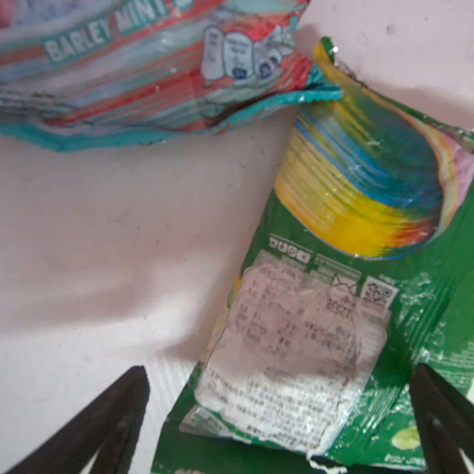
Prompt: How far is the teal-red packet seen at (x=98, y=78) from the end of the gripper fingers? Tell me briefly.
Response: 10.7 cm away.

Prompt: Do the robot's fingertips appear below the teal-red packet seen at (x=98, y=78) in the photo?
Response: Yes.

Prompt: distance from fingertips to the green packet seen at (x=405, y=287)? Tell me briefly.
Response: Looks like 5.8 cm.

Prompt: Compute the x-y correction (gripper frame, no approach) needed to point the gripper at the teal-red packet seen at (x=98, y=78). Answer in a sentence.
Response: It's 5.0 cm left and 9.1 cm up.

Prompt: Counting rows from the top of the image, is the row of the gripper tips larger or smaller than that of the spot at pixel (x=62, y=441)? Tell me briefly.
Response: The row number is smaller for the gripper tips.

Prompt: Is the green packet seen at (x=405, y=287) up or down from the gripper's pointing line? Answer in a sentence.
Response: Move up.

